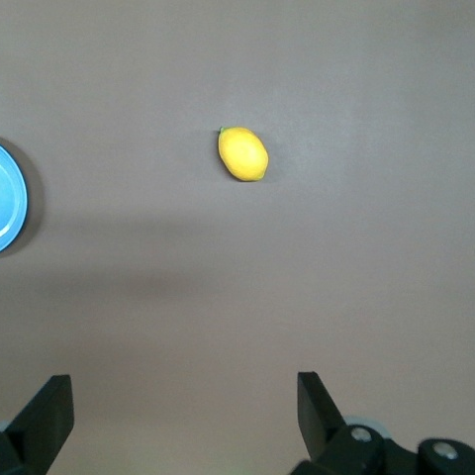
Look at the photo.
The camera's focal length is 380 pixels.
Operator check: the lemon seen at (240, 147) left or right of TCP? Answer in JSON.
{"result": "right"}
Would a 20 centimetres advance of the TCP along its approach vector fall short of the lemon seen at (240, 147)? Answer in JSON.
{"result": true}
